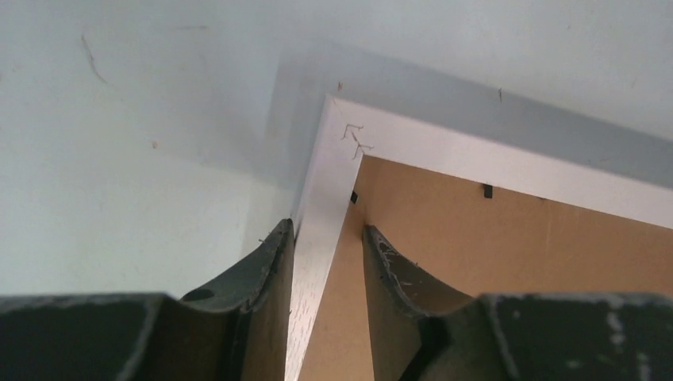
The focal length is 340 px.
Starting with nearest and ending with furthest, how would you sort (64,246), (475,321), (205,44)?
(475,321)
(205,44)
(64,246)

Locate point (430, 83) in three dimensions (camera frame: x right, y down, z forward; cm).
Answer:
(4.0, -4.7, 14.9)

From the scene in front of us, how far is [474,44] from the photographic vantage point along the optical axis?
0.145 m

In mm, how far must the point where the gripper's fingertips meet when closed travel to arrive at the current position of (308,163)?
33

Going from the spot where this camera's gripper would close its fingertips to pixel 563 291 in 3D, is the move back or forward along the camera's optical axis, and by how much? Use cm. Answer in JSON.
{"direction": "forward", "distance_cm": 3.0}

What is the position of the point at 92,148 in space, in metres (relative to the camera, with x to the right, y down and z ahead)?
(-0.105, -0.019, 0.144)

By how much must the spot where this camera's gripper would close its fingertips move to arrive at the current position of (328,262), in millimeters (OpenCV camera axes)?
(-3, 14, 2)

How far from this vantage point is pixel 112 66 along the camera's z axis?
0.443ft

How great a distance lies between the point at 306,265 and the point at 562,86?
142 millimetres

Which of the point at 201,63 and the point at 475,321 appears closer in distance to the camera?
the point at 475,321

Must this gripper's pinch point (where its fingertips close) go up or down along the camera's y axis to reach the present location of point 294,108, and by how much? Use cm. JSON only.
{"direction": "up", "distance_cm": 5.4}

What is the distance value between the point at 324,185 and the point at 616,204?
0.136 meters

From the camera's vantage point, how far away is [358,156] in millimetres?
139

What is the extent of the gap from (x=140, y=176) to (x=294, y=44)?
0.088m

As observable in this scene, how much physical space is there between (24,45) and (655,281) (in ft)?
1.014

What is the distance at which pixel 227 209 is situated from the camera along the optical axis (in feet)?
0.523

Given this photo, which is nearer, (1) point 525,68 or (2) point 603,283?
(1) point 525,68

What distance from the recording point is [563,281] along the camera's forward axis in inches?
6.80

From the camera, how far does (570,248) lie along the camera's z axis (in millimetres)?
168

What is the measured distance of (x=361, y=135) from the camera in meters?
0.136

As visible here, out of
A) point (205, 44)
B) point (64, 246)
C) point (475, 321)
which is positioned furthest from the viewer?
point (64, 246)

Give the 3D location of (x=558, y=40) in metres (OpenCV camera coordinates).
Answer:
(0.096, -0.066, 0.148)

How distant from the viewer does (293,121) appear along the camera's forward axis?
149 millimetres

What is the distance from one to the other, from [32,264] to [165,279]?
0.060m

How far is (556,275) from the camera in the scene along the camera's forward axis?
0.562 ft
